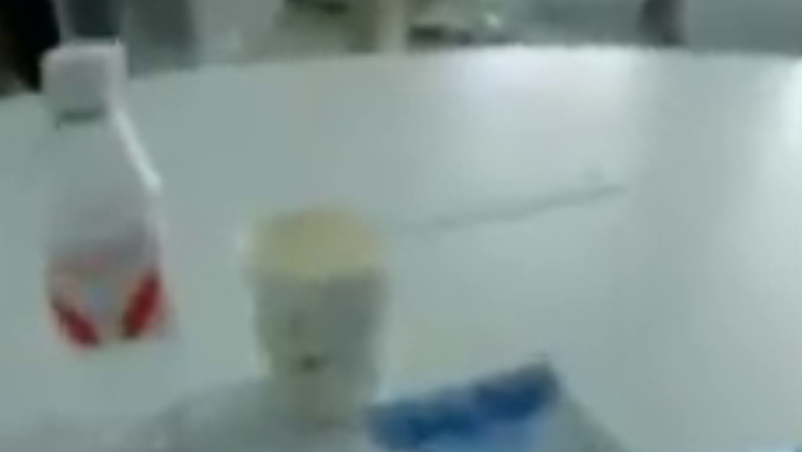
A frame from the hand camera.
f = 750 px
The paper cup at pixel (316,261), length end to end? Measure in cm. No need to be exact.
Answer:
10
The paper cup at pixel (316,261) width? Measure in cm. No need to be exact.
Answer:
5
Depth to the paper cup at pixel (316,261), please. Measure in cm. No need to be exact.
Answer:
31
